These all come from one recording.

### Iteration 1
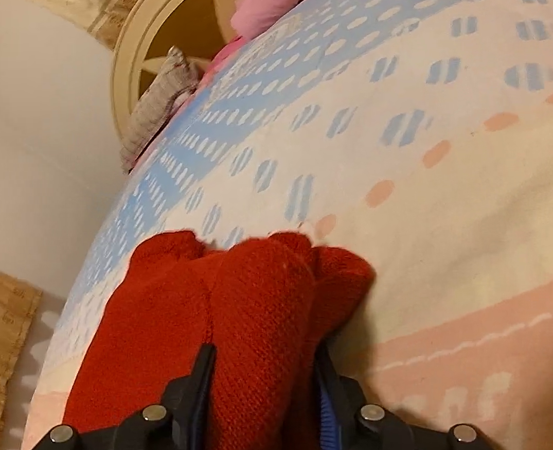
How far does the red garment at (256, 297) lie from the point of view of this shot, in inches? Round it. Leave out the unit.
4
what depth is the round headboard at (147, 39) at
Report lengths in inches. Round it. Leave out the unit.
52
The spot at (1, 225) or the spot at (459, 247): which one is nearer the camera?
spot at (459, 247)
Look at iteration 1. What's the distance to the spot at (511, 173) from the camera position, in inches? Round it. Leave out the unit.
4
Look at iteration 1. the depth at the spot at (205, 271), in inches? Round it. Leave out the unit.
7

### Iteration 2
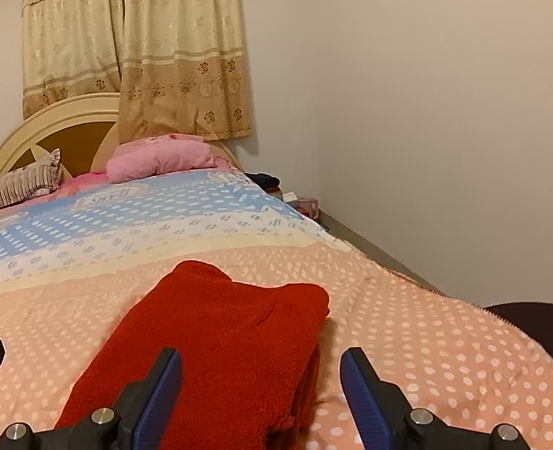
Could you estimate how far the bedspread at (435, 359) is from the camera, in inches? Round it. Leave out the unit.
11
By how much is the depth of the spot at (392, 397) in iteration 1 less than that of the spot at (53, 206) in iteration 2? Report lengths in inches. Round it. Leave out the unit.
40
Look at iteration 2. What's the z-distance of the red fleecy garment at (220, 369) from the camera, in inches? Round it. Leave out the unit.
9
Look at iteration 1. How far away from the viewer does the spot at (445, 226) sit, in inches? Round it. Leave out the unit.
4
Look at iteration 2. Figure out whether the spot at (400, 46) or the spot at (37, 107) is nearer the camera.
spot at (400, 46)
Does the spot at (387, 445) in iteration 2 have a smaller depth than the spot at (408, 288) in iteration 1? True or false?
True
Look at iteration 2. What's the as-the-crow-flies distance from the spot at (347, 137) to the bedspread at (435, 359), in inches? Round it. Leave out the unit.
68
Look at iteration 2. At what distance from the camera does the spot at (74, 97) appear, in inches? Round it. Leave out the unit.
62
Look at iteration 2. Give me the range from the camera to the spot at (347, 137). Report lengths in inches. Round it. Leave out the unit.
73
